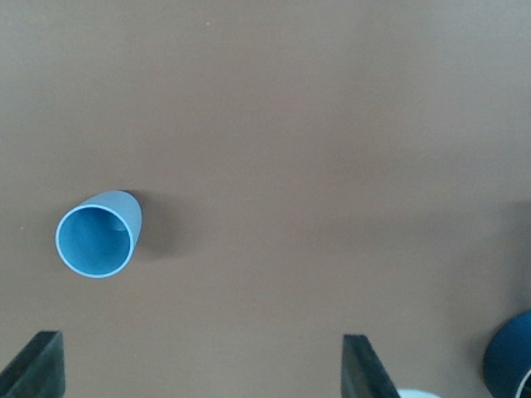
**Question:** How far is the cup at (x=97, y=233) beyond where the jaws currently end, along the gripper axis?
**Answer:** 38.0 centimetres

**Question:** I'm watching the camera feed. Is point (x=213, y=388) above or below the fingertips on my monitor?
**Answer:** below

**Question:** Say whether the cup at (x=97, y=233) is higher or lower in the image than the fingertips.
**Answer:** higher

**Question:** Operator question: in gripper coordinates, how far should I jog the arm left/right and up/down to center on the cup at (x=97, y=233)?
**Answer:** left 14.8 centimetres and down 5.4 centimetres

